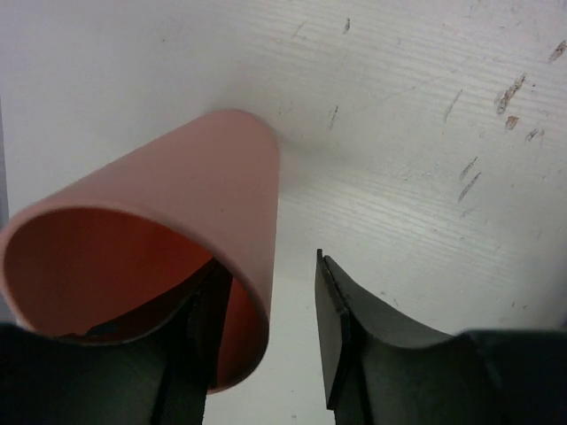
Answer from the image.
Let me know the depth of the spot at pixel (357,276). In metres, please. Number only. 0.239
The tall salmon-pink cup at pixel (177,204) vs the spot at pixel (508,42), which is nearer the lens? tall salmon-pink cup at pixel (177,204)
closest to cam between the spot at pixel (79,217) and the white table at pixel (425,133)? spot at pixel (79,217)
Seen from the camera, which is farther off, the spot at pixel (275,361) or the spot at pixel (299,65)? spot at pixel (275,361)
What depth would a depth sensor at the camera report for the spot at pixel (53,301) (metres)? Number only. 0.105
